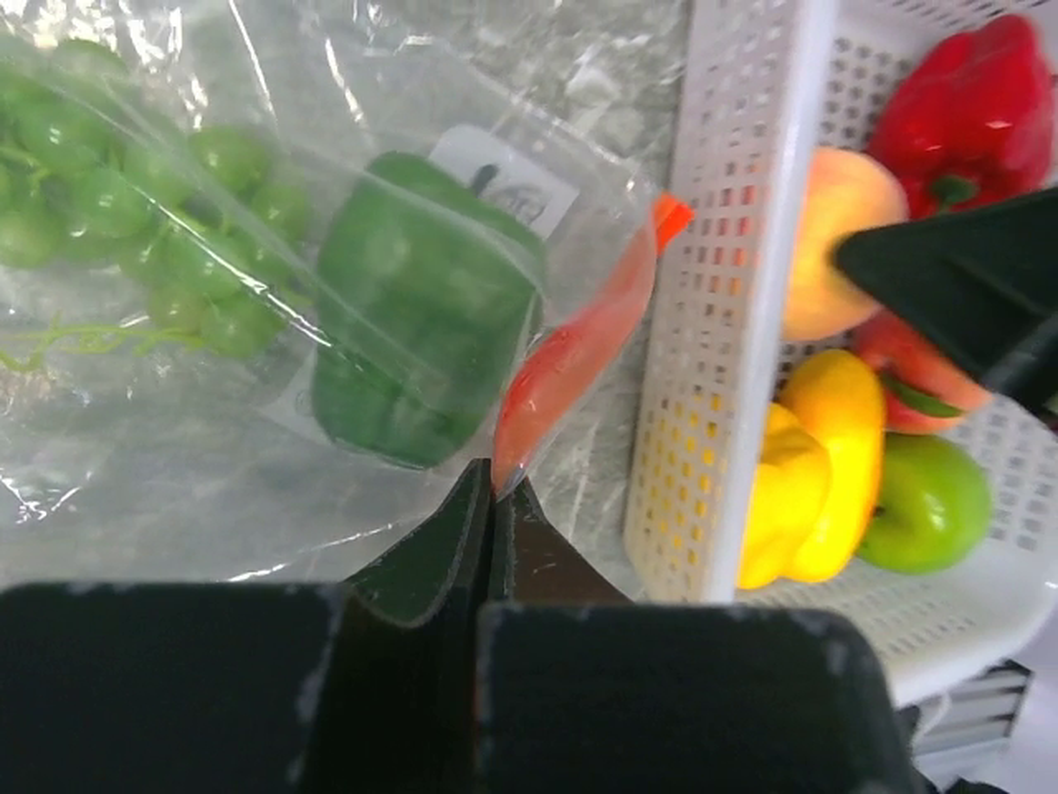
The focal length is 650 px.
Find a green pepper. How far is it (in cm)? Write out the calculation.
Position in the image: (432, 273)
Edges: (342, 444), (477, 196)
Size in the image = sqrt((477 - 342)^2 + (444 - 196)^2) = 282 px
Actual size ≈ 10.8 cm
Depth = focal length * actual size / size in the image = 650 * 10.8 / 282 = 24.9 cm
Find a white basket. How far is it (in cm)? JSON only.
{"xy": [787, 75], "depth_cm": 18.4}
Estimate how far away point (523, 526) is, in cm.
10.3
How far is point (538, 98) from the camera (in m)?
0.257
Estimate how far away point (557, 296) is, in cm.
27.4
